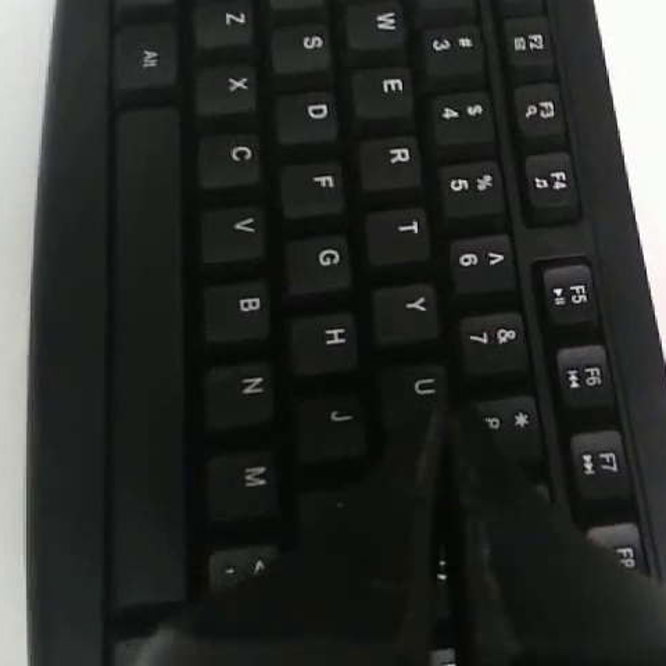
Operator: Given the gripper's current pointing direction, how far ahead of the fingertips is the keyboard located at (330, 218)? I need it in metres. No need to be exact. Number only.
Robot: 0.06
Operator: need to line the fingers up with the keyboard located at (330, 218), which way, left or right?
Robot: left
